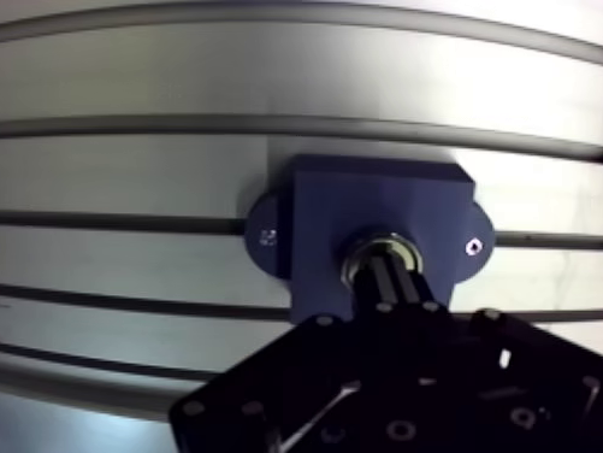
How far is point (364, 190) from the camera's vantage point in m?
0.184

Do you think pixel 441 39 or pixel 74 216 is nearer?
pixel 441 39

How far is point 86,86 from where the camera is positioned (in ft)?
0.619

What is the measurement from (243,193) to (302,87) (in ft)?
0.183

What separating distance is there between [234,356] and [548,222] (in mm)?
186

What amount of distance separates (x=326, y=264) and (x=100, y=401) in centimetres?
18.7

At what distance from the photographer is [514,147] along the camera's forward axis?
0.674 ft

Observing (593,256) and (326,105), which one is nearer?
(326,105)

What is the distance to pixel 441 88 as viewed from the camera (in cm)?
18.8

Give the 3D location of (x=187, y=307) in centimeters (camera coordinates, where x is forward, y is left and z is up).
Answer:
(24.6, 6.3, -4.4)

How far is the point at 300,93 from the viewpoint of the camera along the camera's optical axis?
19.1 cm

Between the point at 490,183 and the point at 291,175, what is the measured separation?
9.5 centimetres

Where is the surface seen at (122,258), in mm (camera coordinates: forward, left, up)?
(228, 94, -16)

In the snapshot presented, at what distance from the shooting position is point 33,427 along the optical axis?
27.8 centimetres

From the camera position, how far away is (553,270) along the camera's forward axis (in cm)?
22.7

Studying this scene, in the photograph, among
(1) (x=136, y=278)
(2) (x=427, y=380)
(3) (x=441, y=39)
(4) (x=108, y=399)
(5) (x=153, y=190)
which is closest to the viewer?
(2) (x=427, y=380)

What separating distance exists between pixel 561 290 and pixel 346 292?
13.3cm

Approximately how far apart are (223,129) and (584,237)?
202mm

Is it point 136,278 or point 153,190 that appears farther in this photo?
point 136,278

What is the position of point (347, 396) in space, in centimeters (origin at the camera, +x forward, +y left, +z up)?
(10.3, -1.1, -4.0)

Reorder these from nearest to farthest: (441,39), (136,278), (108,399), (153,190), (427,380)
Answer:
(427,380) → (441,39) → (153,190) → (136,278) → (108,399)

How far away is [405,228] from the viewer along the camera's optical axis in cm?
18.9

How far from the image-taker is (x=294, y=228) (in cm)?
19.1
